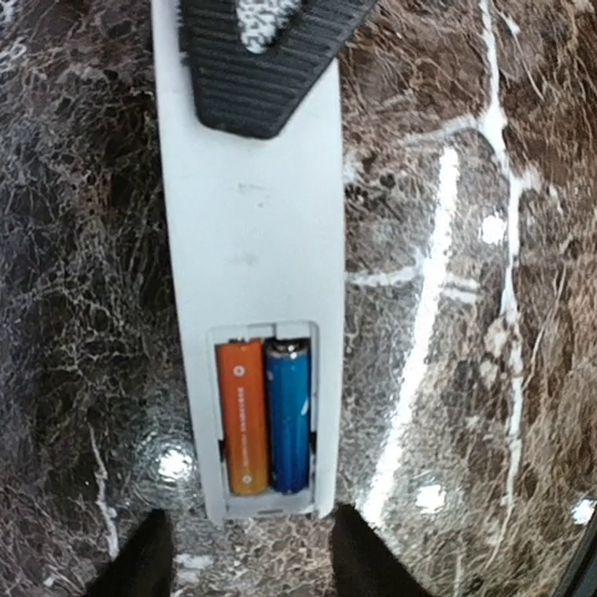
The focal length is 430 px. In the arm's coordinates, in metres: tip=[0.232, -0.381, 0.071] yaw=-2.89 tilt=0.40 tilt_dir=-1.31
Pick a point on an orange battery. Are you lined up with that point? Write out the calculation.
Orange battery: at (241, 360)
Going straight down, the gripper lands at: (253, 501)
Error right in the image ≈ -0.002 m
Error up in the image ≈ 0.041 m
Image right, in the arm's axes = (cos(yaw), sin(yaw)) = (cos(-2.89), sin(-2.89)) = (-0.969, -0.249)
Image up, in the arm's axes = (-sin(yaw), cos(yaw)) = (0.249, -0.969)
Move = error right × image right + error up × image up = -0.002 × (-0.969, -0.249) + 0.041 × (0.249, -0.969) = (0.012, -0.039) m
Goal = tip + move = (0.232, -0.381) + (0.012, -0.039) = (0.244, -0.420) m
Length of the move = √(0.012² + (-0.039)²) = 0.041 m
Lined up (within 0.02 m)? 0.041 ≥ 0.02, so no
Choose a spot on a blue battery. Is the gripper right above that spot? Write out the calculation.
Blue battery: at (285, 355)
Going straight down, the gripper lands at: (253, 501)
Error right in the image ≈ 0.008 m
Error up in the image ≈ 0.041 m
Image right, in the arm's axes = (cos(yaw), sin(yaw)) = (cos(-2.89), sin(-2.89)) = (-0.969, -0.249)
Image up, in the arm's axes = (-sin(yaw), cos(yaw)) = (0.249, -0.969)
Move = error right × image right + error up × image up = 0.008 × (-0.969, -0.249) + 0.041 × (0.249, -0.969) = (0.002, -0.042) m
Goal = tip + move = (0.232, -0.381) + (0.002, -0.042) = (0.234, -0.423) m
Length of the move = √(0.002² + (-0.042)²) = 0.042 m
Lined up (within 0.02 m)? 0.042 ≥ 0.02, so no
